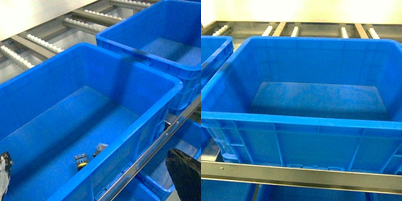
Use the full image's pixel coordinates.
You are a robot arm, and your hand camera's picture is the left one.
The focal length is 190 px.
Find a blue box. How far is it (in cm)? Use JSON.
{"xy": [59, 68], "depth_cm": 55.4}
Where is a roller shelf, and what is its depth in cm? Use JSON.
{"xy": [14, 53], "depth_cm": 94.9}
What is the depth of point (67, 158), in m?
0.491
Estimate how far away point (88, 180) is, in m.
0.299
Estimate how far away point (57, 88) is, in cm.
58.9
